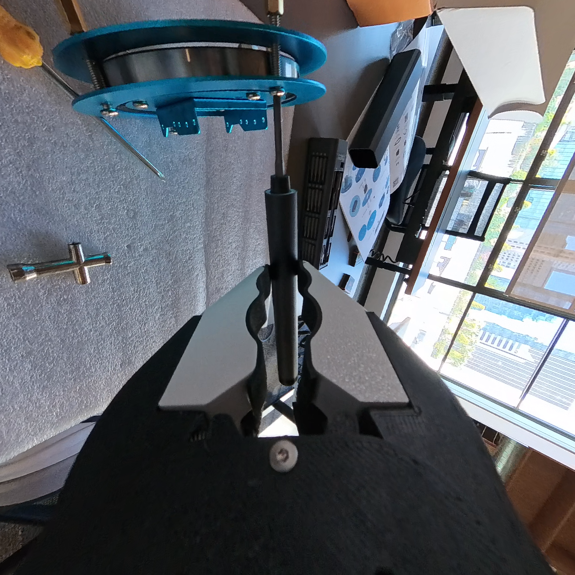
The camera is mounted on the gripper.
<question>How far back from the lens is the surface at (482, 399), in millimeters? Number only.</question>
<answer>2816</answer>
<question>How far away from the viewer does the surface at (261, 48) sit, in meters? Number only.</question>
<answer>0.083</answer>
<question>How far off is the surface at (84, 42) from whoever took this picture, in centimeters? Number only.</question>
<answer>7.1</answer>
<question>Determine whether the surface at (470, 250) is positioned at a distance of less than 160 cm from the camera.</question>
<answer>no</answer>
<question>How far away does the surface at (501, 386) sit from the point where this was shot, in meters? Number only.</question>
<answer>2.819</answer>
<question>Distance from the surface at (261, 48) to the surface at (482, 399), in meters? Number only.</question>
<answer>3.828</answer>
